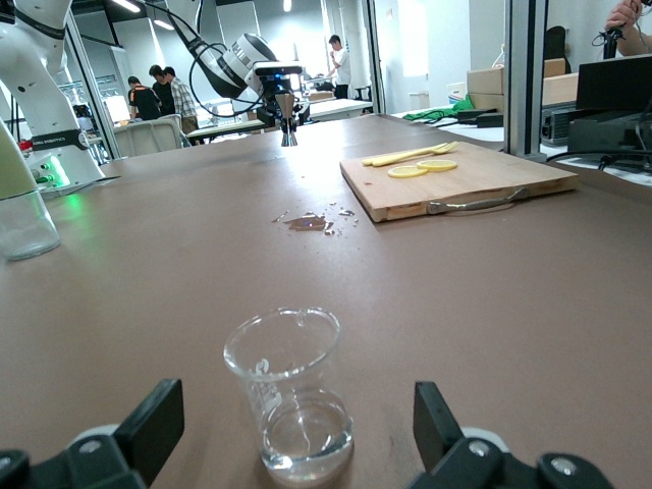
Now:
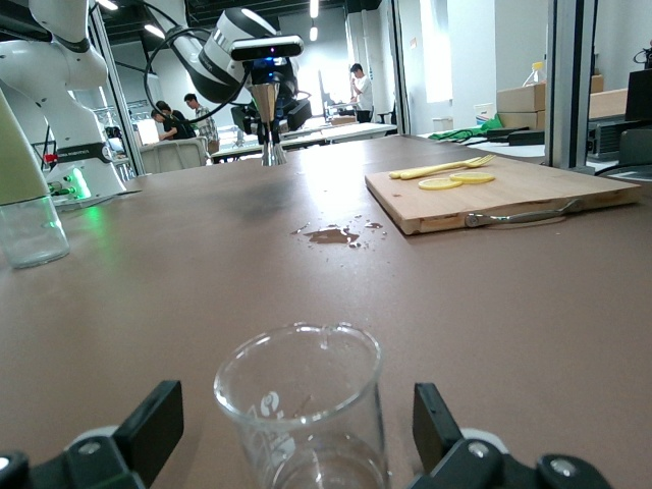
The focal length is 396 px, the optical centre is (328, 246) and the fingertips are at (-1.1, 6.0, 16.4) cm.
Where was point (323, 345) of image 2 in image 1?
[300, 324]
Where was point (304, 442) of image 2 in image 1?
[288, 394]
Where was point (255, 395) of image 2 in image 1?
[251, 361]
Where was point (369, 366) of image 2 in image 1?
[331, 337]
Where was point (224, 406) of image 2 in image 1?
[232, 367]
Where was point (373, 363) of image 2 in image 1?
[334, 334]
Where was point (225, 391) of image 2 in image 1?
[232, 357]
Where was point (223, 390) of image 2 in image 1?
[230, 357]
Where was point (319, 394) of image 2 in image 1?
[298, 360]
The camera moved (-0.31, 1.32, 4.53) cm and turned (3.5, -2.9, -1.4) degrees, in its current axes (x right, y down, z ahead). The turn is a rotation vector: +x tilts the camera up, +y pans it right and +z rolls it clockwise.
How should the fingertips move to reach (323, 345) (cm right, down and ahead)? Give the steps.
In image 1: (300, 324)
Lens distortion: small
Without the rotation = (300, 324) rotated by (-3.5, 2.9, 1.4) degrees = (318, 349)
Shift in x = 318 - 323 = -5 px, too small to triangulate
Depth by eye ≈ 18.5 cm
Right of the camera = (x - centre x) × depth / focal length = (323 - 328) × 18.5 / 396 = -0.2 cm
Down from the camera = (y - centre y) × depth / focal length = (345 - 246) × 18.5 / 396 = 4.6 cm
Offset = (right, down, depth) - fingertips = (-0.2, 4.6, 18.5) - (-1.1, 6.0, 16.4) = (0.9, -1.4, 2.1) cm
Between the fingers? no
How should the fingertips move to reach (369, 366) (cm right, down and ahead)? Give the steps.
In image 1: (331, 337)
Lens distortion: small, but the parallax is too slight for a reliable depth
Depth by eye ≈ 17.7 cm
Right of the camera = (x - centre x) × depth / focal length = (369 - 328) × 17.7 / 396 = 1.8 cm
Down from the camera = (y - centre y) × depth / focal length = (366 - 246) × 17.7 / 396 = 5.4 cm
Offset = (right, down, depth) - fingertips = (1.8, 5.4, 17.7) - (-1.1, 6.0, 16.4) = (2.9, -0.6, 1.3) cm
Between the fingers? maybe
